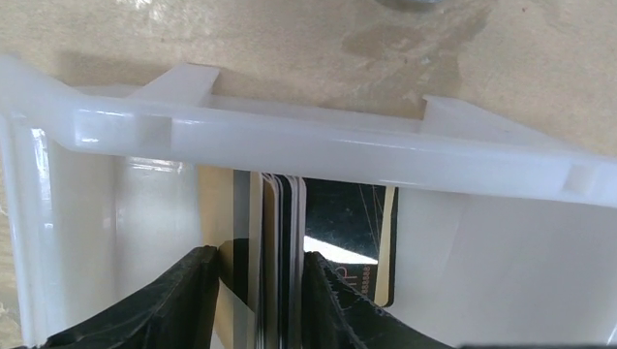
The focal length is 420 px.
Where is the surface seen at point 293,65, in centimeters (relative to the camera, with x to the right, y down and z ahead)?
(-0.6, -4.0, 15.4)

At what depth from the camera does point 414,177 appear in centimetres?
10.9

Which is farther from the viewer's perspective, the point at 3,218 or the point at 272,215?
the point at 3,218

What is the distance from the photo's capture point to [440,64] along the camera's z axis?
0.162 meters

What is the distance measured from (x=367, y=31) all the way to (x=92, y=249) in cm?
13.7

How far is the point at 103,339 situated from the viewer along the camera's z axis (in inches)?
2.62

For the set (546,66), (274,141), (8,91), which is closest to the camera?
(274,141)

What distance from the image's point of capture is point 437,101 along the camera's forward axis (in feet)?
0.535

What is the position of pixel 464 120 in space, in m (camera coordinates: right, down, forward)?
(0.055, -0.019, 0.153)

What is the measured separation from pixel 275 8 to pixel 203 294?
101 millimetres

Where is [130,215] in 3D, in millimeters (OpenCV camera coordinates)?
(-73, 17, 165)

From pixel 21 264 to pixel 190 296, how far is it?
0.113 metres

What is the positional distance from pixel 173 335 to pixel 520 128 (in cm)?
14.7

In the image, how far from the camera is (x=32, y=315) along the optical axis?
16.6cm

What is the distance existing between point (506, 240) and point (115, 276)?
6.56 inches

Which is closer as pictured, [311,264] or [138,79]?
[311,264]

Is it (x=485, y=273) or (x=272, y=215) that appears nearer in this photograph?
(x=272, y=215)

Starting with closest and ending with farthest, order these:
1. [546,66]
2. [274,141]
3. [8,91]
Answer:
[274,141] → [8,91] → [546,66]

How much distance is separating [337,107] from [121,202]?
94mm

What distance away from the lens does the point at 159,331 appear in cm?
7.5

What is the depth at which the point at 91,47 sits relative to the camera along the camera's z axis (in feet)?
0.468

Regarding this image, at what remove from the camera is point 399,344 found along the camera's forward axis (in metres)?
0.069

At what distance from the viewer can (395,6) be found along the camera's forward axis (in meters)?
0.153
